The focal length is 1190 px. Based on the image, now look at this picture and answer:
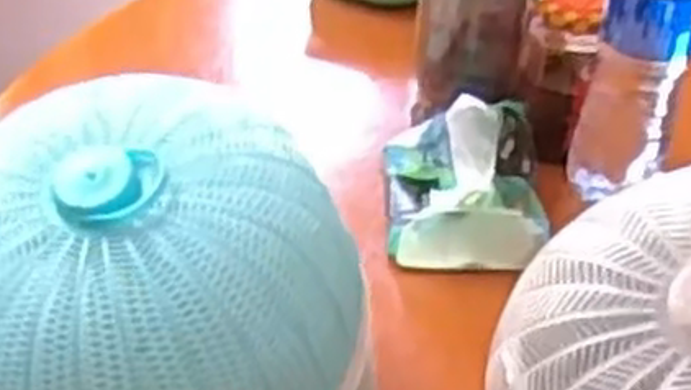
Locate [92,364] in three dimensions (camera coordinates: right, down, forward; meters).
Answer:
(-0.115, 0.077, 0.533)

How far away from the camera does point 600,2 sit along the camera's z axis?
33.08 inches

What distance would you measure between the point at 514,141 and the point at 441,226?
9.5cm

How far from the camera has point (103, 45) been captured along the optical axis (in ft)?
3.379

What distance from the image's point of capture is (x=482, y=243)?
0.808 meters

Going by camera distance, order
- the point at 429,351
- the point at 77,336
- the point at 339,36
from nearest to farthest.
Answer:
the point at 77,336, the point at 429,351, the point at 339,36

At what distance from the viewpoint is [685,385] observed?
534 mm

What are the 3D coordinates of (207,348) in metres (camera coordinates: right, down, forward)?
(-0.064, 0.071, 0.545)

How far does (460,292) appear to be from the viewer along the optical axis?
78.8cm

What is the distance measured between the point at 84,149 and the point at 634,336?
27.7 centimetres

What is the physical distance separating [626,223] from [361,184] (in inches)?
12.37

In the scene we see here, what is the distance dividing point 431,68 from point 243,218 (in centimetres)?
37.5

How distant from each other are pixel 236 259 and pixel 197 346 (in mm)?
46

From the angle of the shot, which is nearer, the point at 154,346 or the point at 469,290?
the point at 154,346

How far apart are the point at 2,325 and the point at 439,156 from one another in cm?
41.3

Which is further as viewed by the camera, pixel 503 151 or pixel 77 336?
pixel 503 151

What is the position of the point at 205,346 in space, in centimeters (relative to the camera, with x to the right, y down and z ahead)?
(-6.4, 7.0, 54.5)

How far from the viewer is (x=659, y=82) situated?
0.786 meters

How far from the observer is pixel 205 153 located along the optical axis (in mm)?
585

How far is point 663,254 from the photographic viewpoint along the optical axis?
0.576 meters

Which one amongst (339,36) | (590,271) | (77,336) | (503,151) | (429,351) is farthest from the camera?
(339,36)

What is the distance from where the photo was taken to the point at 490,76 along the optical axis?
90.8cm

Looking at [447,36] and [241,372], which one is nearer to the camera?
[241,372]
